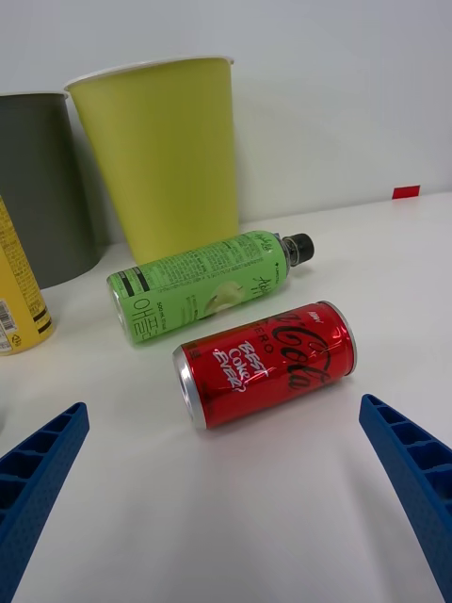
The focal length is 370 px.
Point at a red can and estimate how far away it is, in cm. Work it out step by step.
Position in the image: (247, 369)
Endpoints: (182, 391), (350, 331)
Size in pixels = √((350 - 182)² + (391 - 331)²) = 178 px
Real size ≈ 10.6 cm
Depth = focal length × real size / size in pixels = 370 × 10.6 / 178 = 22.0 cm
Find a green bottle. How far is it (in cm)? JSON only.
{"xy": [145, 302], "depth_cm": 30.2}
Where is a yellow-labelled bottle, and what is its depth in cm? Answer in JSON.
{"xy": [24, 317], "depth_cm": 34.1}
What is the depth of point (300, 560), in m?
0.155
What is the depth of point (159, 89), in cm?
37.6
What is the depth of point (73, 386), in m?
0.290
